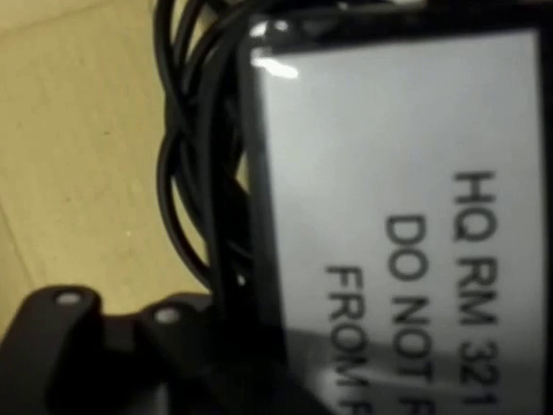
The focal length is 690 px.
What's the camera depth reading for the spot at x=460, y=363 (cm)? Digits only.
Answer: 11.8
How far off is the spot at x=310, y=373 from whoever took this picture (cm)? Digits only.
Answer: 12.1
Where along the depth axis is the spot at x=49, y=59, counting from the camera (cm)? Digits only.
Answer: 25.4
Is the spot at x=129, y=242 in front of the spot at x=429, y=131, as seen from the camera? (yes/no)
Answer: No.
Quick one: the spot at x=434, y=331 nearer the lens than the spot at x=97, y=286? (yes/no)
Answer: Yes.
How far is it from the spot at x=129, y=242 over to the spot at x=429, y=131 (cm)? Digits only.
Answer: 18.7
